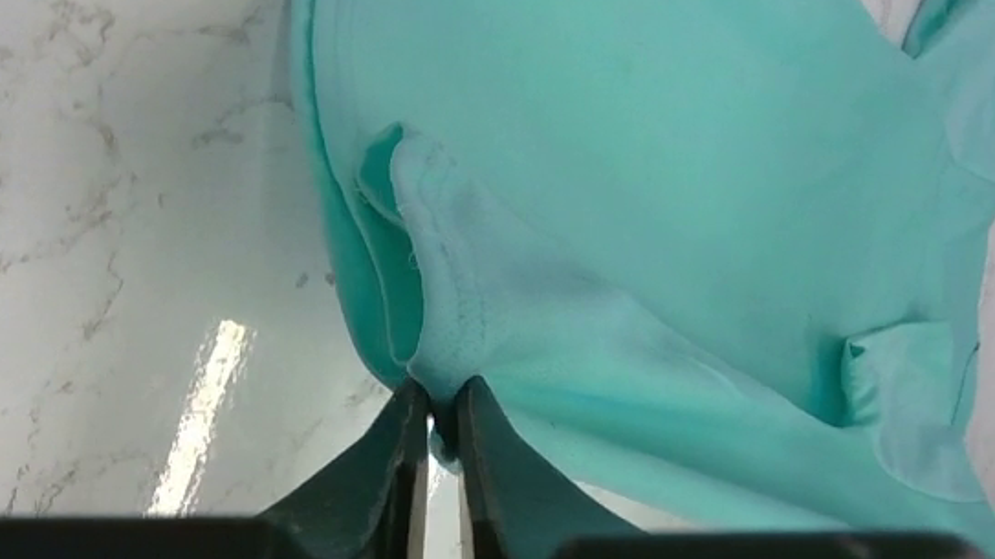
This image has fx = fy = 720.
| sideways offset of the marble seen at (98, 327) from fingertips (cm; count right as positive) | -10.9 |
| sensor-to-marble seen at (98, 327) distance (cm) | 22.5 |
